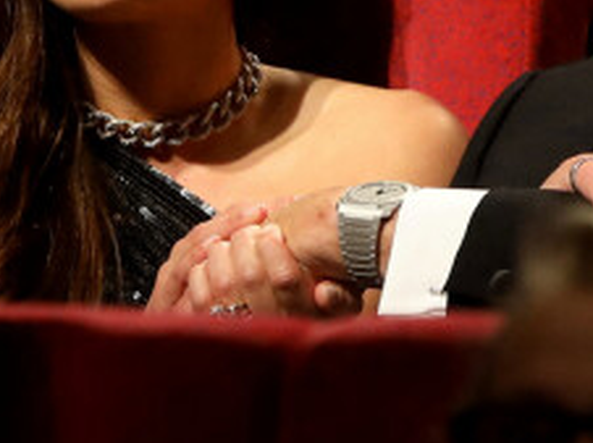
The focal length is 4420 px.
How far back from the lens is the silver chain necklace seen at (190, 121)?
Approximately 284.9 cm
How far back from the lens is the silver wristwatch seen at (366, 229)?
Approximately 260.1 cm
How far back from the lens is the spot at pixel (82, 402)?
Approximately 222.6 cm
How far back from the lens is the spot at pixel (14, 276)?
Approximately 274.1 cm
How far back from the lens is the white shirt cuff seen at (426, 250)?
Approximately 256.0 cm
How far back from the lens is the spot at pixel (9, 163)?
Approximately 277.9 cm
